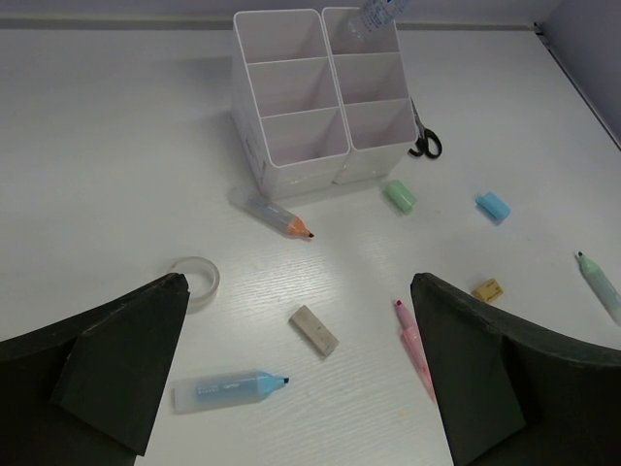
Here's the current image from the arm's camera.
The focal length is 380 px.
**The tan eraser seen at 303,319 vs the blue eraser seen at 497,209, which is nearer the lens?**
Pretty sure it's the tan eraser.

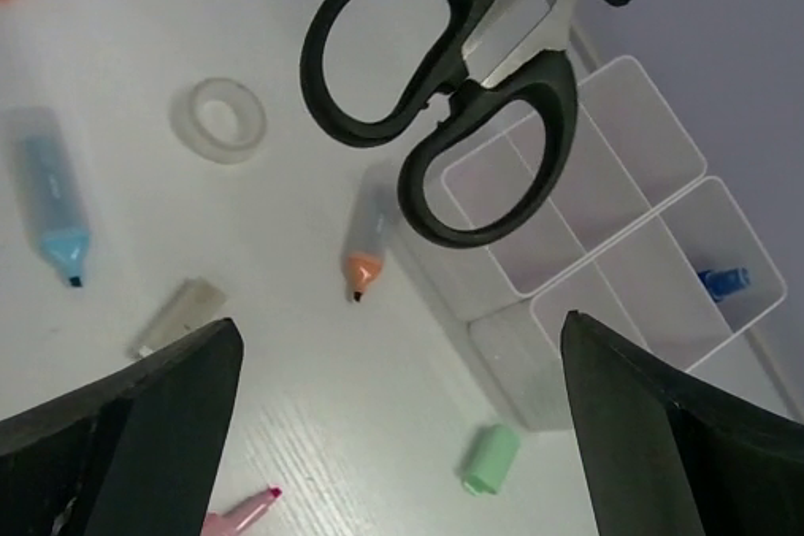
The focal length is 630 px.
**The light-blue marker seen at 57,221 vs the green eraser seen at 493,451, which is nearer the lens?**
Pretty sure it's the light-blue marker.

